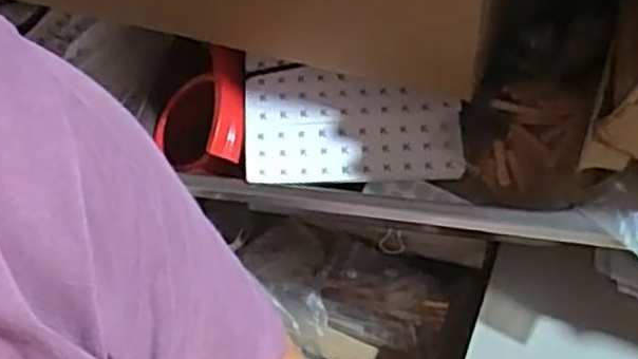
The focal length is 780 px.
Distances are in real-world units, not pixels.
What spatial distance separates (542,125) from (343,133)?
0.394 feet

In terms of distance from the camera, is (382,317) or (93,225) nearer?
(93,225)

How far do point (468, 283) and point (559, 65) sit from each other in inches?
6.21

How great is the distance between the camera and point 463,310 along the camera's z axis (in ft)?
1.705

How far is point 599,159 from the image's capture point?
38.7 centimetres

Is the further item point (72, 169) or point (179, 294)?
point (179, 294)

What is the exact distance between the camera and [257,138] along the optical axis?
0.457 metres

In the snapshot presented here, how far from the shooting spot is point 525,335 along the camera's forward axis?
450 mm

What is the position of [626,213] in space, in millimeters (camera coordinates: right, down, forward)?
(150, 17, 379)

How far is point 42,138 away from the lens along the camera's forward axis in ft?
0.660

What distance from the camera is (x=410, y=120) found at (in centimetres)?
45.7

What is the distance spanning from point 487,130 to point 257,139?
0.138 metres

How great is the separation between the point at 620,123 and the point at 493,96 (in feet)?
0.365

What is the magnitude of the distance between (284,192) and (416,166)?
0.079 m

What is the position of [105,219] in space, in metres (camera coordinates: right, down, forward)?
(-0.061, 0.011, 0.221)

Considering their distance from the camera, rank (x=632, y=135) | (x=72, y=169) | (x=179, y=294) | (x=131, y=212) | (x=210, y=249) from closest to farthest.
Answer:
(x=72, y=169) < (x=131, y=212) < (x=179, y=294) < (x=210, y=249) < (x=632, y=135)

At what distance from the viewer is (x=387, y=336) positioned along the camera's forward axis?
52.2cm

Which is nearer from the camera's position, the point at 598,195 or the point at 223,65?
the point at 598,195

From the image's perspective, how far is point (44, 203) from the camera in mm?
200

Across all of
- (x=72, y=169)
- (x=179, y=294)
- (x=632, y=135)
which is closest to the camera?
(x=72, y=169)

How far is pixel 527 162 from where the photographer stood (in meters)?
0.461

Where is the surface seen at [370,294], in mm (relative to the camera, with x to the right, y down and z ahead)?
(35, 78, 530)

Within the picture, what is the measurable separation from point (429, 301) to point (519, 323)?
85mm
